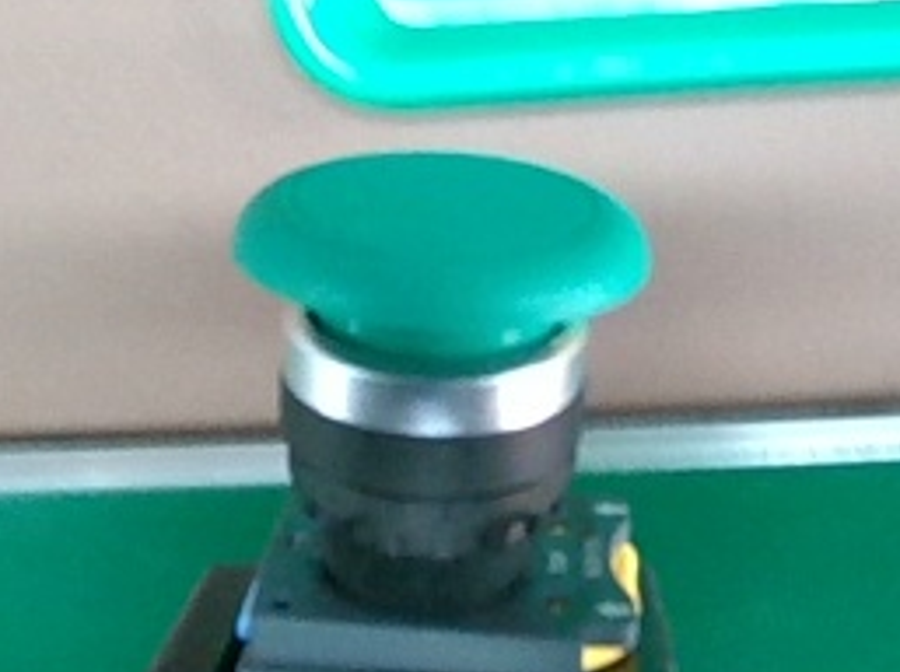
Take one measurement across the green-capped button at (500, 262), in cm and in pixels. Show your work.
True span: about 3.8 cm
Opposite edges: (239, 262), (646, 262)
Span in the image = 646 - 239 = 407 px
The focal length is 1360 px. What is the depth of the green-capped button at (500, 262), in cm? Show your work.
Depth = focal length * true span / span in the image = 1360 * 3.8 / 407 = 12.7 cm
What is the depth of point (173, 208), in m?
0.353
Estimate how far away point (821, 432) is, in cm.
28.8
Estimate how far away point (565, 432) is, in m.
0.125
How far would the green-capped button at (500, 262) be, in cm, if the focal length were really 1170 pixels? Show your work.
Depth = focal length * true span / span in the image = 1170 * 3.8 / 407 = 10.9 cm
